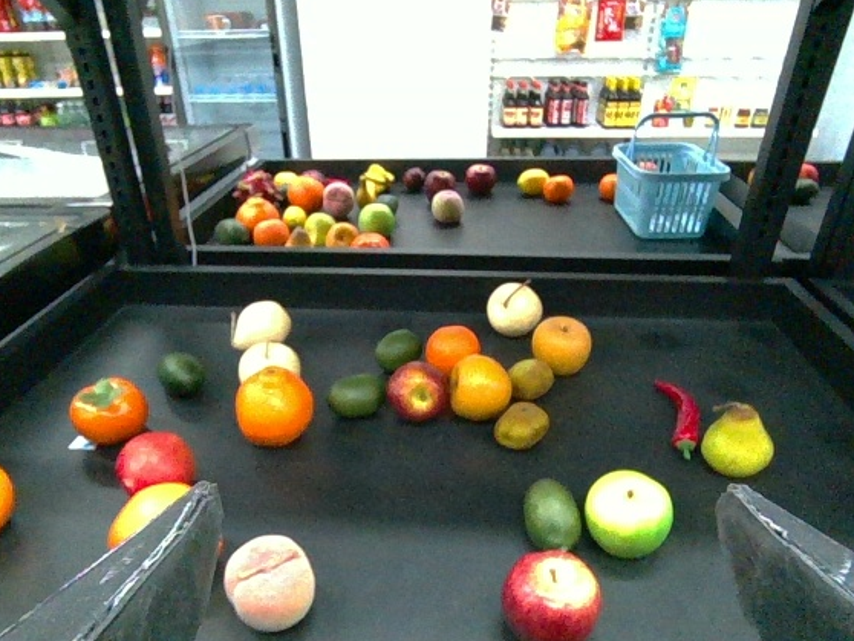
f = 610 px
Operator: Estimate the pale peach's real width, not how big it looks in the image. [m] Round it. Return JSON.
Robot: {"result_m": 0.07}
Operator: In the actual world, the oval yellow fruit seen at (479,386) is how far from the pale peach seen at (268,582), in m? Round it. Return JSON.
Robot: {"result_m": 0.38}
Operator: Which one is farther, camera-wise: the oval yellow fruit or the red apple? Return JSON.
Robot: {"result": "oval yellow fruit"}
